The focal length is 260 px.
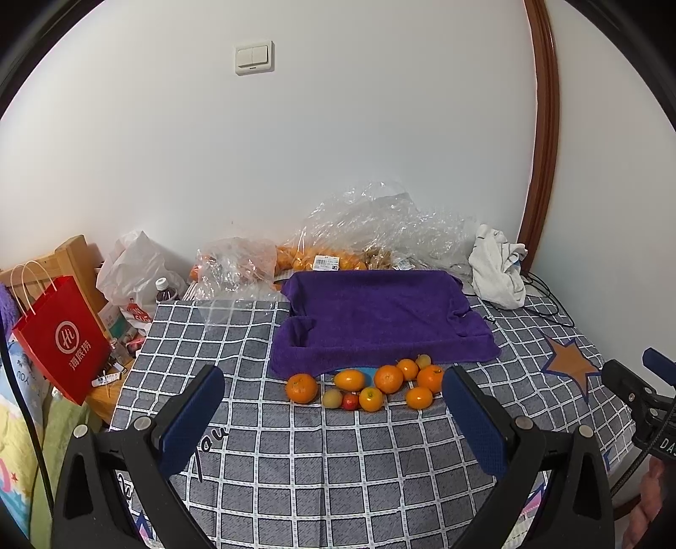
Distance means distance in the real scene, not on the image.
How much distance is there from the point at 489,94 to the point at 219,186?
75.6 cm

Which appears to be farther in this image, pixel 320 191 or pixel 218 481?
pixel 320 191

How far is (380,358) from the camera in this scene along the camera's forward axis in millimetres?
368

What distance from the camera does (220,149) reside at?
0.513 metres

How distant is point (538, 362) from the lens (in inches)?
13.77

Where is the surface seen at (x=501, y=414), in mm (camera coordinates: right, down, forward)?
(57, 41, 67)

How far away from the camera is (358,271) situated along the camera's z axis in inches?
20.89

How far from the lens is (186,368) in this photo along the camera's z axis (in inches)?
14.00

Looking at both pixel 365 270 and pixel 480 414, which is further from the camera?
pixel 365 270

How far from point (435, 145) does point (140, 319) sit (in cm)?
89.0

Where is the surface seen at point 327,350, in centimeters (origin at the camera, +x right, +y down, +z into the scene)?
(-0.8, 8.2, 36.1)

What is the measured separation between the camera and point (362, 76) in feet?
1.452

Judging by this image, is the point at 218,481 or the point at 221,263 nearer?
the point at 218,481

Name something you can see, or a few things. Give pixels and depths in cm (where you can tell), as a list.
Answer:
- white cloth [499,270]: 47.6 cm
- grey checked cloth [338,456]: 26.0 cm
- red paper bag [64,338]
- small red fruit [350,401]: 31.1 cm
- purple towel [380,317]: 46.5 cm

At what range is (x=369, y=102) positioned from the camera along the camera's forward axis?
48.0 cm

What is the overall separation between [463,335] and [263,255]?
431 millimetres

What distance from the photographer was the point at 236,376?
1.137ft

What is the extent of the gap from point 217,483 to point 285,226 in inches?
22.27
